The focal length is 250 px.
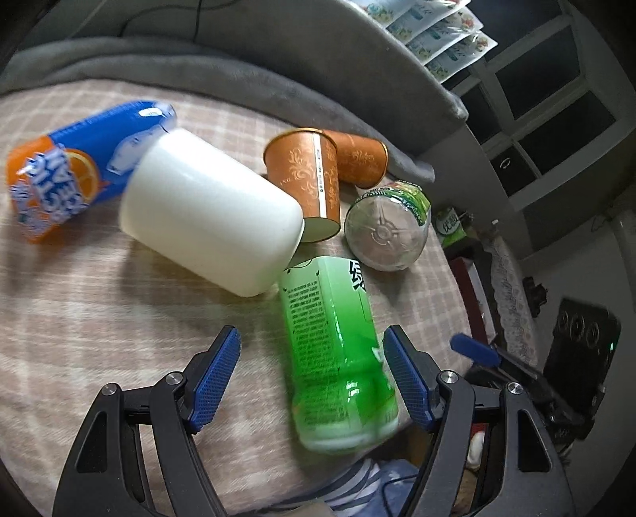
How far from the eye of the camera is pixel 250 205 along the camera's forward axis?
118 mm

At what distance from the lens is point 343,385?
0.120 metres

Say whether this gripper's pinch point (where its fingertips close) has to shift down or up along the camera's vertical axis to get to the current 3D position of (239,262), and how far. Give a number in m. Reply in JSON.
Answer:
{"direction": "up", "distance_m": 0.036}

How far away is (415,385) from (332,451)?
72mm

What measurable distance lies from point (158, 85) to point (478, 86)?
1.652m

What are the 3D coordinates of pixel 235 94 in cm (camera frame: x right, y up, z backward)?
(-9.9, 21.3, -24.2)

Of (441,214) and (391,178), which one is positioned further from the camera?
(441,214)

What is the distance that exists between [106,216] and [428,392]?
20.8 cm

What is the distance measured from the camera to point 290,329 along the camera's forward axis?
0.470 feet

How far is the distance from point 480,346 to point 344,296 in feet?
0.516

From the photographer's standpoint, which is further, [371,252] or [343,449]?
[371,252]

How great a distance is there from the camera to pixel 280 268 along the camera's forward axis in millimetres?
131

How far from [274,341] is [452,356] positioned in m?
0.289

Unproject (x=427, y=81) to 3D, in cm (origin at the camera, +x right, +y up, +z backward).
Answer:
(19.2, 31.0, -29.3)

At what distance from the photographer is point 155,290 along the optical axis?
132mm

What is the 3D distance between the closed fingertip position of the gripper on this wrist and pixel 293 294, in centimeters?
2.8

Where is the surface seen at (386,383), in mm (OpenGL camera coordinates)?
(44, -72, -131)

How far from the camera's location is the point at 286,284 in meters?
0.154

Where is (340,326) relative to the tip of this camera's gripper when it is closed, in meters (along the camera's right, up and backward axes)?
(0.015, 0.000, -0.003)

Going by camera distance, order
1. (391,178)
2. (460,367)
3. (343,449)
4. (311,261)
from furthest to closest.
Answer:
1. (391,178)
2. (460,367)
3. (311,261)
4. (343,449)

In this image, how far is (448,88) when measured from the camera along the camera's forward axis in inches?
39.25

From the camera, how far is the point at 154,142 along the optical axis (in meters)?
0.113

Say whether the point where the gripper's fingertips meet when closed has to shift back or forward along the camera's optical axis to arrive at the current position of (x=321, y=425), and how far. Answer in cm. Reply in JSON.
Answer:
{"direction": "back", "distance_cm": 1.8}

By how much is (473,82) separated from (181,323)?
5.521ft

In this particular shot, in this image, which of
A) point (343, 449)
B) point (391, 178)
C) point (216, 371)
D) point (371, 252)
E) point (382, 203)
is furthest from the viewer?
point (391, 178)

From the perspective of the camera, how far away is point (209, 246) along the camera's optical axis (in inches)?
4.49

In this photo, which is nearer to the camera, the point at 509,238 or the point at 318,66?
the point at 318,66
